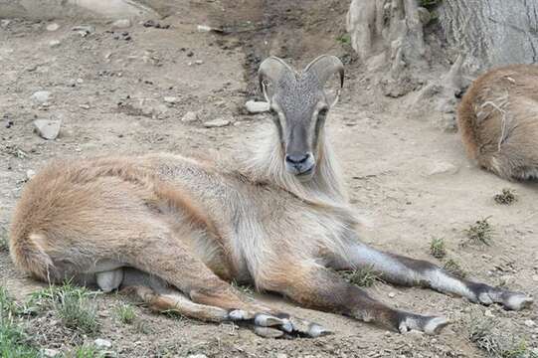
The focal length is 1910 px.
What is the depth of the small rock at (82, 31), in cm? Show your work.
Edge pixels: (71, 29), (94, 29)
True size ≈ 25.6 cm
Apparent size = 94 − 71 = 23 px
Depth = focal length × true size ÷ apparent size = 1910 × 25.6 ÷ 23 = 2125.9 cm
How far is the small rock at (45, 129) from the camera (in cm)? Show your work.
Edge pixels: (33, 128), (60, 128)
True size ≈ 24.1 cm
Apparent size = 60 − 33 = 27 px
Depth = focal length × true size ÷ apparent size = 1910 × 24.1 ÷ 27 = 1704.9 cm
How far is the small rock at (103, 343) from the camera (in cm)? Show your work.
Edge pixels: (93, 341), (112, 345)
True size ≈ 9.8 cm
Apparent size = √((112 − 93)² + (345 − 341)²) = 19 px
Depth = focal length × true size ÷ apparent size = 1910 × 9.8 ÷ 19 = 985.2 cm
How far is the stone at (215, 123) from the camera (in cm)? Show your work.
Edge pixels: (202, 124), (231, 121)
True size ≈ 26.9 cm
Apparent size = √((231 − 202)² + (124 − 121)²) = 29 px
Depth = focal length × true size ÷ apparent size = 1910 × 26.9 ÷ 29 = 1771.7 cm
